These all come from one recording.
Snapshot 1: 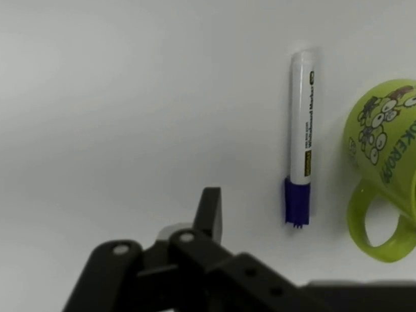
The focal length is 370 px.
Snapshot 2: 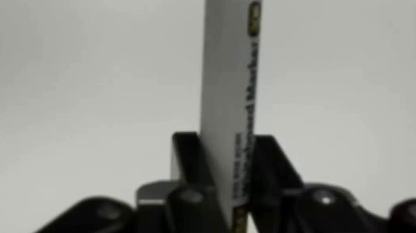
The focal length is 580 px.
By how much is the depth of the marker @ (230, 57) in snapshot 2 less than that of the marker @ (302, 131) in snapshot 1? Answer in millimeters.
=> 105 millimetres
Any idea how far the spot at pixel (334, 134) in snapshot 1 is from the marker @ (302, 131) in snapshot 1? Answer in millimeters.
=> 34 millimetres
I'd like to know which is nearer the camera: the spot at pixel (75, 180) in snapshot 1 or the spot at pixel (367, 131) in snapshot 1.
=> the spot at pixel (367, 131) in snapshot 1
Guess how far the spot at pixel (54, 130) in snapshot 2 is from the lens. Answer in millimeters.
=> 324 millimetres
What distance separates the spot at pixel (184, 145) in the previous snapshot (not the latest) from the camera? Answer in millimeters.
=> 273 millimetres
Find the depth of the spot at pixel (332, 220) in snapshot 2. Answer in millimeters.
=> 124 millimetres
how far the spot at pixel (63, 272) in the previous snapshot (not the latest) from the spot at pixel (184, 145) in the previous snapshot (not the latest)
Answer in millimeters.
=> 138 millimetres
